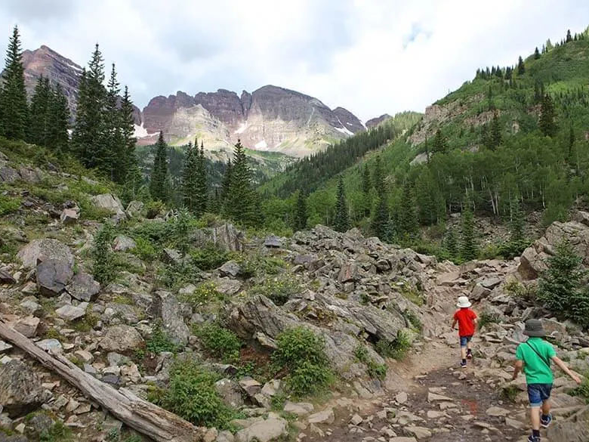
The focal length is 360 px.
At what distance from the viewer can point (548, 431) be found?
6.51 meters

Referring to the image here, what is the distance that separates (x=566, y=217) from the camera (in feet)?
187

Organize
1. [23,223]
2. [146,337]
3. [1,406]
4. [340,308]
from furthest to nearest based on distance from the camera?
[23,223], [340,308], [146,337], [1,406]

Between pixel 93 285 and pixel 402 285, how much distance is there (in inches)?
649

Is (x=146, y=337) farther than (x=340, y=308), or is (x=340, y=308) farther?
(x=340, y=308)

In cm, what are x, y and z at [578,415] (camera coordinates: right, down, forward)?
(495, 339, 613)

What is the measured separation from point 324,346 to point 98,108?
45749 millimetres

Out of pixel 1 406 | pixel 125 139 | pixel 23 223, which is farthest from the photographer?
pixel 125 139

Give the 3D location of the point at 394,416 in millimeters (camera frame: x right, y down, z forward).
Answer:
(2448, 4780, 8648)

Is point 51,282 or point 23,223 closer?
point 51,282

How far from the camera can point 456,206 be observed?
77.1 m

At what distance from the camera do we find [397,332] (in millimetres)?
13954

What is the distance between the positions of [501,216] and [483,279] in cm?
5341

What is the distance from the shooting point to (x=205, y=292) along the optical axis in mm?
14399

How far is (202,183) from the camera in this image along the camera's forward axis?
185 feet

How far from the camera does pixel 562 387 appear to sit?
8.18 meters

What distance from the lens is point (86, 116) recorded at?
41349mm

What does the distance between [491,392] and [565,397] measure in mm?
2248

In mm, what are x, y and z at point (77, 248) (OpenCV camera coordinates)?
(-9582, 1240, 15774)

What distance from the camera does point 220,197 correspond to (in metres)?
75.2

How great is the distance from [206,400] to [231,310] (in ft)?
14.8

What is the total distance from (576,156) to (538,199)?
13049 millimetres

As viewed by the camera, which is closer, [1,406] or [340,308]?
[1,406]
